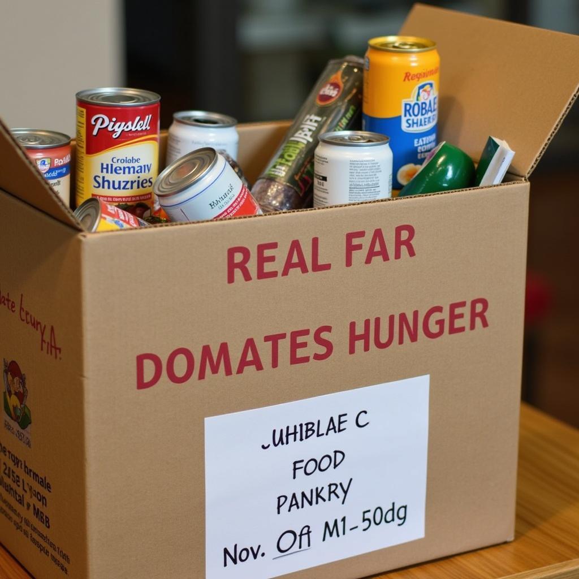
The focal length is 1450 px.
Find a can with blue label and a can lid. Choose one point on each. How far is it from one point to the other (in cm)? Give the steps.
Can with blue label: at (402, 99), depth ≈ 131.7 cm
Can lid: at (119, 96), depth ≈ 128.4 cm
Offset across the image ≈ 25.4 cm
Depth offset = 131.7 - 128.4 = 3.3 cm
Straight-line distance = √(offset across the image² + depth offset²) = √(25.4² + 3.3²) = 25.6 cm
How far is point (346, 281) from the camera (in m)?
1.191
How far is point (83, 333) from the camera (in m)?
1.104
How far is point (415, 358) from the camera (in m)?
1.244
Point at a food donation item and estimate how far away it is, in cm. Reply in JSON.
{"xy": [305, 134], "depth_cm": 138.6}
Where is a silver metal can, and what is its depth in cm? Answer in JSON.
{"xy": [202, 189], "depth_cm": 117.9}
